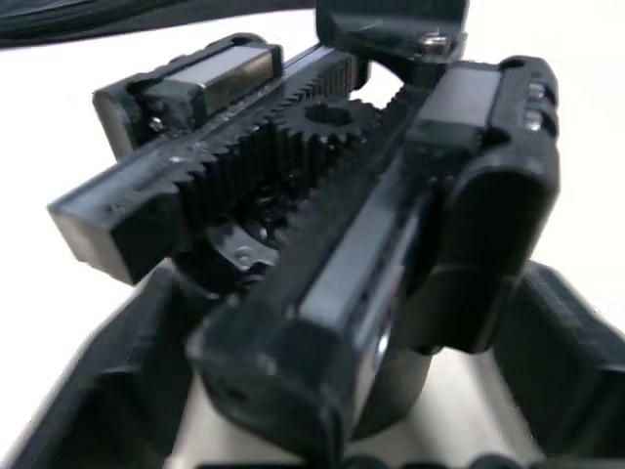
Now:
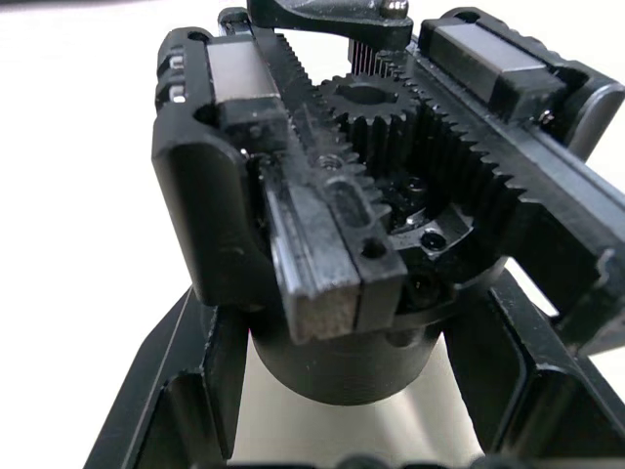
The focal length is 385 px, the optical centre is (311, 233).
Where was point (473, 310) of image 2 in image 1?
on the gripper
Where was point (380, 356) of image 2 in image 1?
on the gripper
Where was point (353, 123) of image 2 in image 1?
on the gripper
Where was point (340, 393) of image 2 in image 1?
on the gripper
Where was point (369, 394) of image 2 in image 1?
on the gripper
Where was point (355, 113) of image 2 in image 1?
on the gripper
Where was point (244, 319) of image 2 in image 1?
on the gripper
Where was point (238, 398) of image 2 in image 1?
on the gripper
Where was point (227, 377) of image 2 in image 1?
on the gripper
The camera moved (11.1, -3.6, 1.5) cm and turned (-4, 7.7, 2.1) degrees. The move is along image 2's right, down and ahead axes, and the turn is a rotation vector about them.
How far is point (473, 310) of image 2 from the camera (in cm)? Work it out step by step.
Same point in image 1: it moves with the camera, so can't triangulate
Estimated depth ≈ 6.9 cm
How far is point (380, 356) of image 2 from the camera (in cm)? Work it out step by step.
Same point in image 1: it moves with the camera, so can't triangulate
Estimated depth ≈ 7.0 cm
